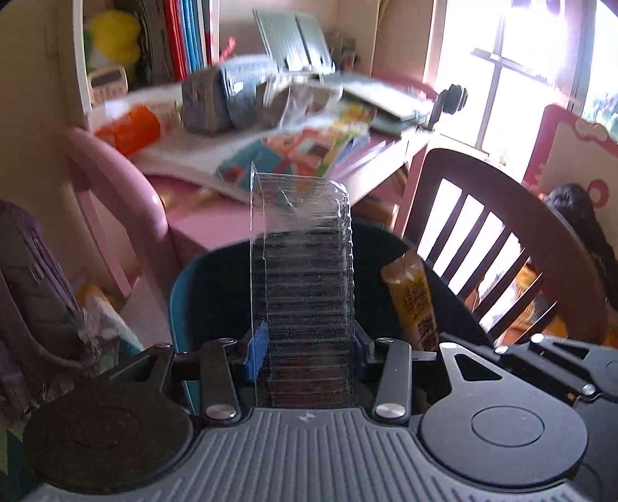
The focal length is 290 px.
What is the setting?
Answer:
It is a cluttered indoor room with a desk and chairs near a bright window.
Let me know the depth of the spot at pixel (362, 467). (in centimetres) Roughly is fine.
Answer:
4 cm
Need depth of the spot at pixel (140, 234) from the camera. (in centimetres) Roughly is fine.
Answer:
26 cm
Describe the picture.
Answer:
A gripper holds a clear, ridged plastic package over a dark bin, with a cluttered desk, chairs and a bright window behind it.
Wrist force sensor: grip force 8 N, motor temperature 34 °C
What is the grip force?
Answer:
8 N
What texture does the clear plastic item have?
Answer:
It has a row of horizontal ridges running down it.
Please determine how far apart the spot at pixel (140, 234) and the dark bin located at (216, 286) are. (in centimetres) Roughly is fine.
Answer:
10 cm
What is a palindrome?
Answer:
A palindrome is a word or phrase that reads the same forwards and backwards.
